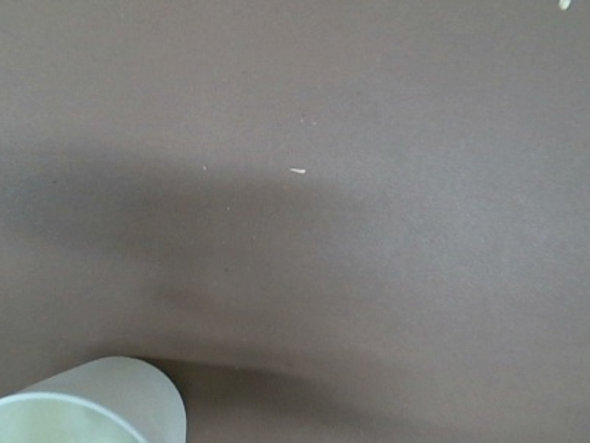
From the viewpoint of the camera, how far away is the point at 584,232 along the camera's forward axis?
237 mm

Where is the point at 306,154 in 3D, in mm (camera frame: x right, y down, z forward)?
(4, -27, 240)

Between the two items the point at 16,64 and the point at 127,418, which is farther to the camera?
the point at 16,64

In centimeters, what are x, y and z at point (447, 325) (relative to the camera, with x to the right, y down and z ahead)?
(6.4, 4.4, 23.9)

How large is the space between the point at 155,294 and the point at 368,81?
126 millimetres

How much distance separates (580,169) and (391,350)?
10.8 cm

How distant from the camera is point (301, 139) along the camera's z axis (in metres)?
0.240

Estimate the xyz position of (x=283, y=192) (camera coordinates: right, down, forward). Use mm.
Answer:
(-5, -12, 240)

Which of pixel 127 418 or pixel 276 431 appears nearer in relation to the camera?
pixel 127 418

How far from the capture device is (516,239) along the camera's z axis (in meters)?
0.238

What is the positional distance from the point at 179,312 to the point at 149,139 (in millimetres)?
74

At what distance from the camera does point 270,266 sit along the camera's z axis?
240 mm

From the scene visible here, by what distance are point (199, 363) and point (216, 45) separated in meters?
0.134

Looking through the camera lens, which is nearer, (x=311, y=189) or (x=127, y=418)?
(x=127, y=418)

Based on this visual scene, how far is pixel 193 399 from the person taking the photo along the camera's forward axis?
0.794 ft

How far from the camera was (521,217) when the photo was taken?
0.238 m

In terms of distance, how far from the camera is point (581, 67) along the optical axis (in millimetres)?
237

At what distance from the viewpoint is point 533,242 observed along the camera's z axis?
0.780ft

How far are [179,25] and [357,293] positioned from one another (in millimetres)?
133

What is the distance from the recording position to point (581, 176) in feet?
0.778
